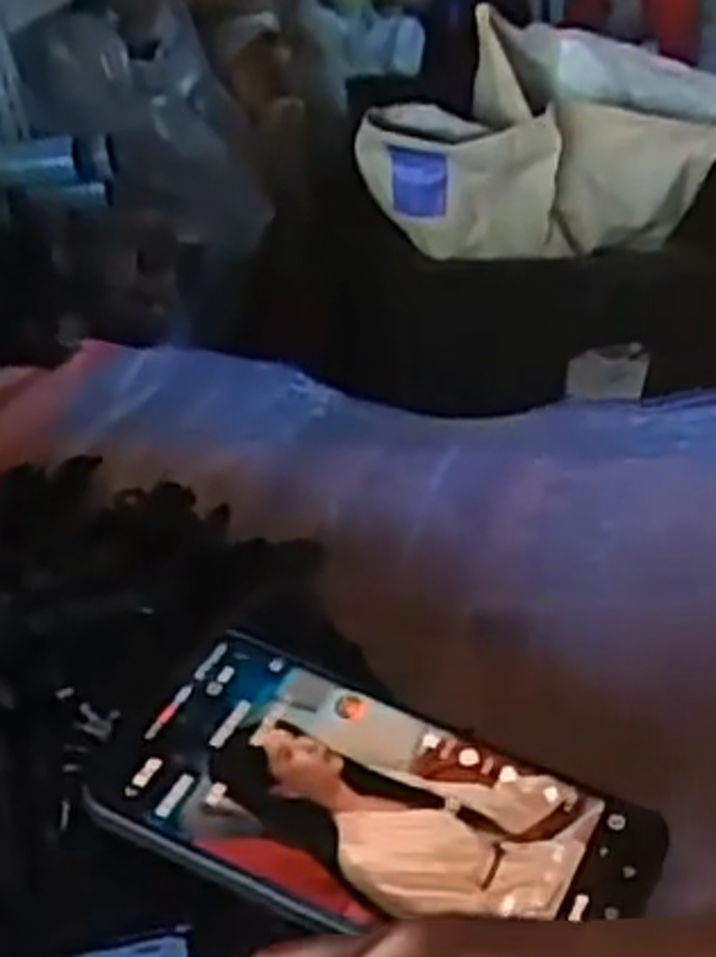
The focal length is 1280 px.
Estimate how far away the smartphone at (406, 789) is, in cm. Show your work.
Edge pixels: (149, 708), (634, 917)
Actual size parallel to the image plane ≈ 15.9 cm
Apparent size = sqrt((634 - 149)^2 + (917 - 708)^2) = 528 px
Depth = focal length * actual size / apparent size = 1280 * 15.9 / 528 = 38.5 cm
